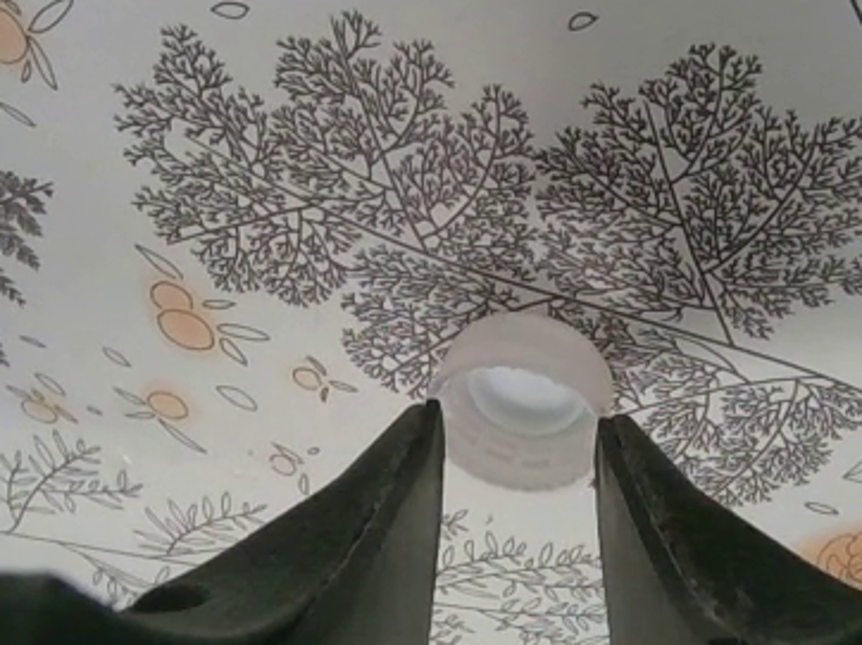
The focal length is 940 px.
how much further forward from the gripper tips to the small white bottle cap
(in meters)
Answer: 0.012 m
